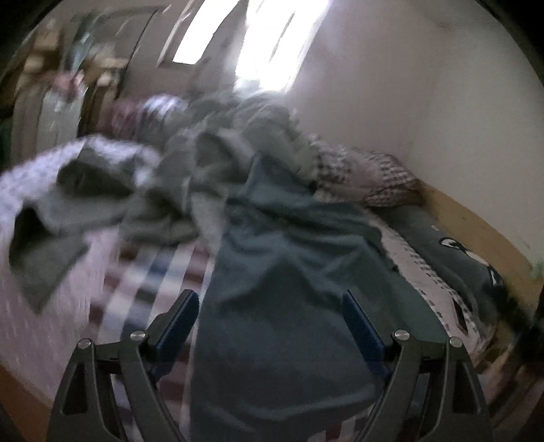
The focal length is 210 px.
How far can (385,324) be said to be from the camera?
77 millimetres

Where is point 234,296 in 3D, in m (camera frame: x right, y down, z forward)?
(-0.039, 0.070, 0.232)

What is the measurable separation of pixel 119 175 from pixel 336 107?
1454 mm

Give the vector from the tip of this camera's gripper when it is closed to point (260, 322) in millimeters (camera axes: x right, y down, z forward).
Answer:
(-9, 64, 94)

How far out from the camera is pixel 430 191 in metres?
1.13

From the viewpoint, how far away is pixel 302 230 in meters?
0.41

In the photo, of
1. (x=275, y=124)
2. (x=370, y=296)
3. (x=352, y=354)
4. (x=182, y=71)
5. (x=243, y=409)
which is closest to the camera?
(x=243, y=409)

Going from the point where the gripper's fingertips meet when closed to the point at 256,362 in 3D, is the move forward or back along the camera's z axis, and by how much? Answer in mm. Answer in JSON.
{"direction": "forward", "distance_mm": 60}

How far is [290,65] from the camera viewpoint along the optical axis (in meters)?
1.15

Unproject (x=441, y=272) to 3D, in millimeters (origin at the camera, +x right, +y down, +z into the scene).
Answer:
(773, 163, 685)

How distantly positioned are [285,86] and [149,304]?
1505mm

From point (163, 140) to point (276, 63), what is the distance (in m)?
1.10

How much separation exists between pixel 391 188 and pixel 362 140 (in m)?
0.54

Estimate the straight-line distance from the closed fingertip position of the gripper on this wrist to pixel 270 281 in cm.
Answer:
13.0

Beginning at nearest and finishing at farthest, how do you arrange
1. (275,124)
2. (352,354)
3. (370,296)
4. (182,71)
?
(352,354)
(370,296)
(275,124)
(182,71)

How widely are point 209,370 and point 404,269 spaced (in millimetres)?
700

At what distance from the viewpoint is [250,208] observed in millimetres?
379

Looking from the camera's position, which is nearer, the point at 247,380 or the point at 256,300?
the point at 247,380

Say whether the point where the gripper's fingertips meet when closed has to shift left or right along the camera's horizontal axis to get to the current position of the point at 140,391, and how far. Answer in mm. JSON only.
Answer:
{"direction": "left", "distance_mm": 39}

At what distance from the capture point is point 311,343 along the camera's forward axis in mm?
227

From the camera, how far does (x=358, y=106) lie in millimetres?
1234

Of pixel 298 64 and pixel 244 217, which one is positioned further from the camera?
pixel 298 64

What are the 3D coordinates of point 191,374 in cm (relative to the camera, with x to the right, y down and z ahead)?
(-7.7, 13.9, 16.6)

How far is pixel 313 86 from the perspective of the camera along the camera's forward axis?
1149mm

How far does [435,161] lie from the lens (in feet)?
3.78

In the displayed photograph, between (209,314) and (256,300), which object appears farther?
(256,300)

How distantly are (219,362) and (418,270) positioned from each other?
82.9cm
